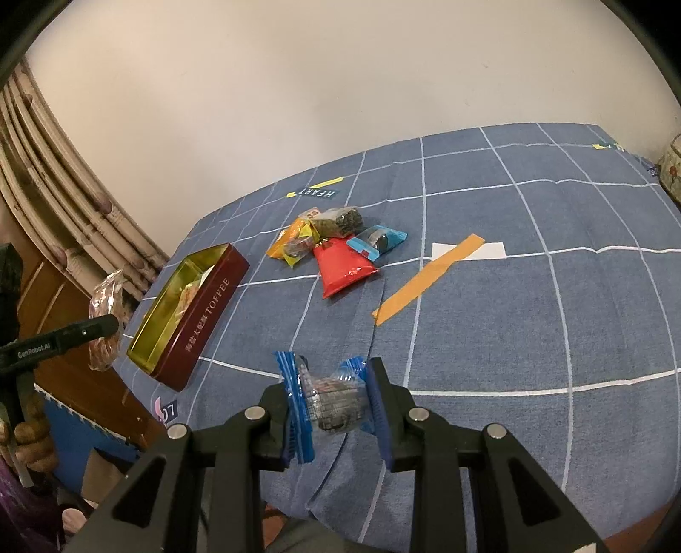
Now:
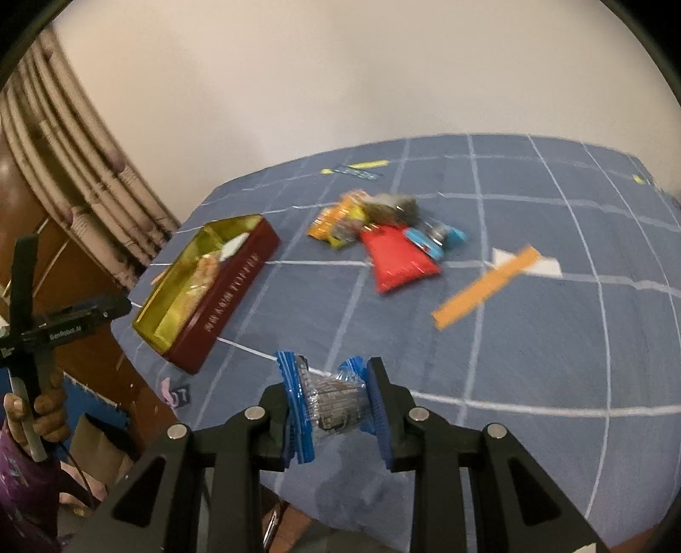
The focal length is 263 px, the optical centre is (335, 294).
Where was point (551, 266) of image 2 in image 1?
[495, 250]
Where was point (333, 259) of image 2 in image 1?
[291, 275]
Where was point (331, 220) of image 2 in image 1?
[285, 240]
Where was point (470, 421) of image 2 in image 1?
hidden
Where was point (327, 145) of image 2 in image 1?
[292, 169]
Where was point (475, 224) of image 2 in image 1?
[417, 223]
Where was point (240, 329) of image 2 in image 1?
[216, 347]
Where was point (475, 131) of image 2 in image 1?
[428, 133]
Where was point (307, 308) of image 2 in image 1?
[268, 322]
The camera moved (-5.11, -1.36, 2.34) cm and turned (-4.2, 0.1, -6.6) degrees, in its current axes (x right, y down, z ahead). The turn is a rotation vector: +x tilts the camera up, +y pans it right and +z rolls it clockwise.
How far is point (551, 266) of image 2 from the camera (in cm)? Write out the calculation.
In image 1: (495, 250)
Lens distortion: too large to triangulate
Depth by eye ≈ 18.6 cm
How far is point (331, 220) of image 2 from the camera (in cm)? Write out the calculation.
In image 1: (285, 240)
Lens distortion: small
Corrected for the turn = (285, 240) rotated by (4.2, -0.1, 6.6) degrees = (291, 214)
Shift in x = 291 - 331 = -40 px
Pixels from centre = 291 - 335 = -44 px
Depth = (focal length · move right - pixels from centre · move ahead) / shift = (263 · (-5.11) - (-44) · 2.34) / (-40) = (-1343.93 - (-102.96)) / (-40) = -1240.97 / (-40) = 31.0 cm
